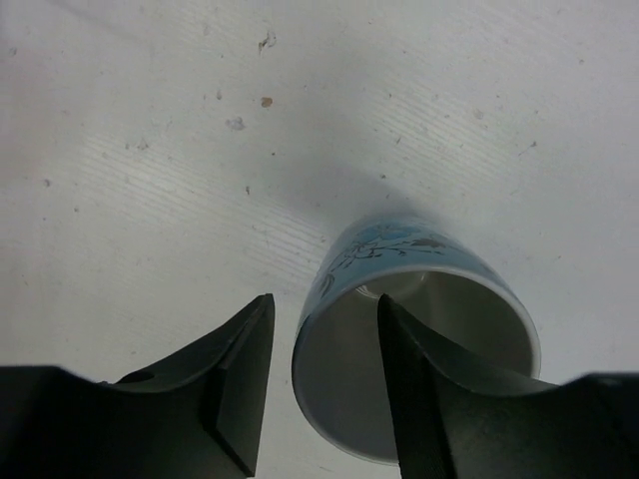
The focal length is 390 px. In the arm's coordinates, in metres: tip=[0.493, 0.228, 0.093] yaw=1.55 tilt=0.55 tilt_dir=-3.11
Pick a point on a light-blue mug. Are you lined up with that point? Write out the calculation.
Light-blue mug: at (397, 256)
Spot straight below the gripper: (328, 243)
Offset right in the picture ≈ 0.025 m
Offset up in the picture ≈ 0.023 m (as if seen from straight overhead; perspective puts the point's pixel below the landing spot)
Picture right, in the arm's axes = (cos(yaw), sin(yaw)) = (cos(1.55), sin(1.55)) = (0.021, 1.000)
Picture up, in the arm's axes = (-sin(yaw), cos(yaw)) = (-1.000, 0.021)
Move = offset right × picture right + offset up × picture up = 0.025 × (0.021, 1.000) + 0.023 × (-1.000, 0.021) = (-0.022, 0.025) m
Goal = tip + move = (0.493, 0.228) + (-0.022, 0.025) = (0.471, 0.253) m
Distance to move = √((-0.022)² + 0.025²) = 0.033 m
Lined up (within 0.02 m)? 0.033 ≥ 0.02, so no
